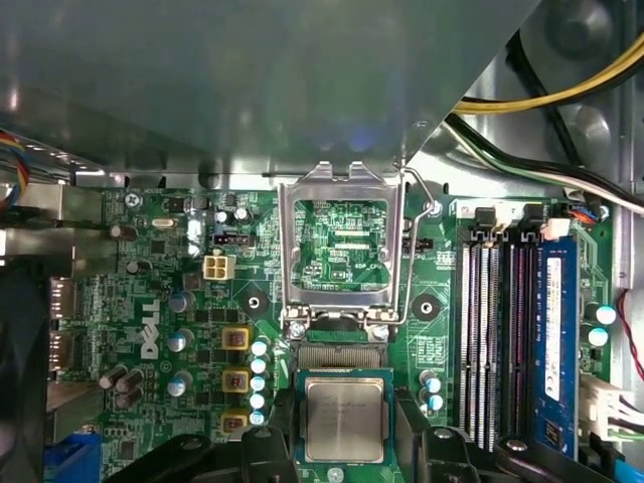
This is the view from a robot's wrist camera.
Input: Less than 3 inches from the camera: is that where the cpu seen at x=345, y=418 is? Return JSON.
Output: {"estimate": false}
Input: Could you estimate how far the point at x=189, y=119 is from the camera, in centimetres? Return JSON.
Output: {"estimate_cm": 11.0}
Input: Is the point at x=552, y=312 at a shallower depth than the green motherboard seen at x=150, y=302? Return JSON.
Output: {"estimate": true}
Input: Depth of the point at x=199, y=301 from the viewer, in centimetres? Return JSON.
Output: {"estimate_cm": 17.6}
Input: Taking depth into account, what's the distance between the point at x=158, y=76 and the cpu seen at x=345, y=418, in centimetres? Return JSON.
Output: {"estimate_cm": 12.9}
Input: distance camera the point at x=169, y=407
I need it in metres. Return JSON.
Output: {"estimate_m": 0.175}
